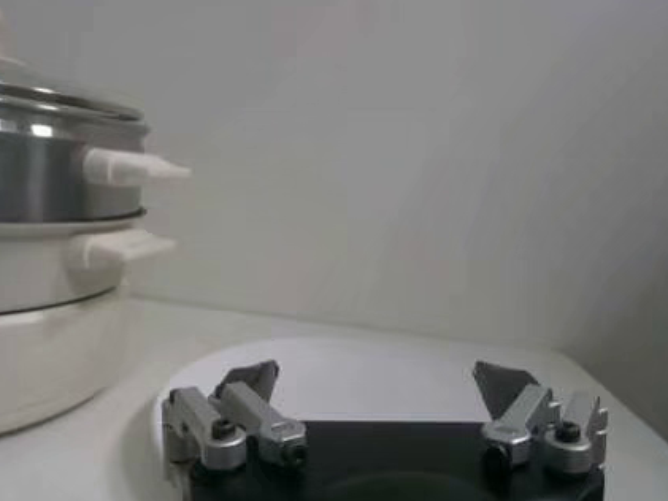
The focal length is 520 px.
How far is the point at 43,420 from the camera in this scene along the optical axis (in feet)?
1.255

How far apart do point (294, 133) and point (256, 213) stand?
0.116m

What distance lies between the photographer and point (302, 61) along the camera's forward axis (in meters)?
0.663

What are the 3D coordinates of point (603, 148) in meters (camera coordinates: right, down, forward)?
(0.351, -0.133, 0.660)

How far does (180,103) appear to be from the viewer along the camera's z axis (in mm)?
681

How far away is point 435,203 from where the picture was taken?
683 millimetres

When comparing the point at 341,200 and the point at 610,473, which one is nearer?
the point at 610,473

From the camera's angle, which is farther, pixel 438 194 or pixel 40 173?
pixel 438 194

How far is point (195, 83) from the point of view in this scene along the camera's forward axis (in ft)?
2.218

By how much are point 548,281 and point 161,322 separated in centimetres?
50.4

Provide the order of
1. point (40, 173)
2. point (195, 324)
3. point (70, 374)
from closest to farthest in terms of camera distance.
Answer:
1. point (40, 173)
2. point (70, 374)
3. point (195, 324)

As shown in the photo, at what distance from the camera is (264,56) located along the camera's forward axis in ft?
2.182

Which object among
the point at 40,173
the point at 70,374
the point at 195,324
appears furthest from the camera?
the point at 195,324

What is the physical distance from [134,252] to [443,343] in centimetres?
44.4

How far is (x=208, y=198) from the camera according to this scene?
2.292 feet

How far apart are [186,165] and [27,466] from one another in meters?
0.439

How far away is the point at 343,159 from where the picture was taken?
2.232 feet

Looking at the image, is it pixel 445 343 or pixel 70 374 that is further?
pixel 445 343

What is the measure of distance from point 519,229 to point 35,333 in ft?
1.845

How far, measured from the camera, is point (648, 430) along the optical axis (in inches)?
18.96

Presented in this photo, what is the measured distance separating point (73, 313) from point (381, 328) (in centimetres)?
42.5

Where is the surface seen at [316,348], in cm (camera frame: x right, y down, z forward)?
(-1.8, 10.1, 54.1)

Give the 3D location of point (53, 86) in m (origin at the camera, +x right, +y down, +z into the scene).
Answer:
(-0.180, -0.106, 0.339)
